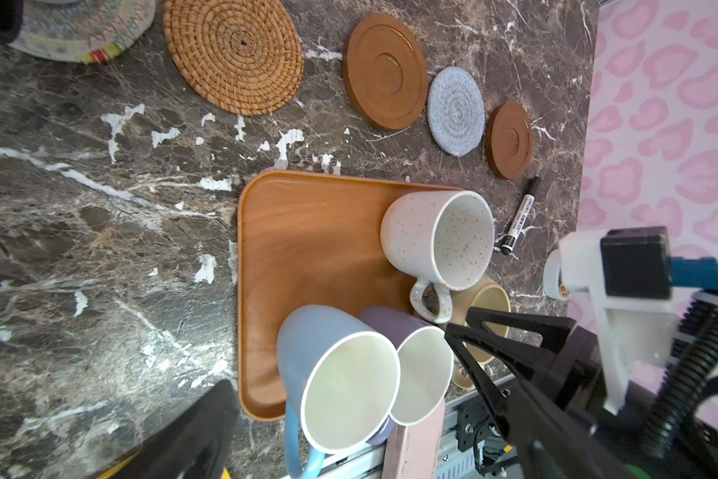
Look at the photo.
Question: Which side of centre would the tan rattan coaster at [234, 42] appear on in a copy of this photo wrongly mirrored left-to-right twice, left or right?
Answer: Left.

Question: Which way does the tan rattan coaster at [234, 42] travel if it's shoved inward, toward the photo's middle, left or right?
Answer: Right.

